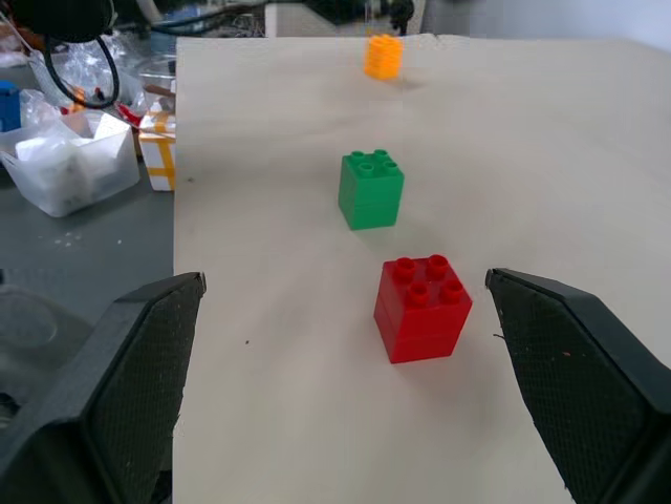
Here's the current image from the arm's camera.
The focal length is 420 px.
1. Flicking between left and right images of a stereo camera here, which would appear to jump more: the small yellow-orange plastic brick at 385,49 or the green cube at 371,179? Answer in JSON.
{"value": "the green cube"}
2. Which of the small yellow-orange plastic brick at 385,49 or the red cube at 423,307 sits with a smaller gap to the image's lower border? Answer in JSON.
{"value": "the red cube"}
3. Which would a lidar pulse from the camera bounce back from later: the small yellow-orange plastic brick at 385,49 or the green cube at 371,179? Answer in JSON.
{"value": "the small yellow-orange plastic brick"}
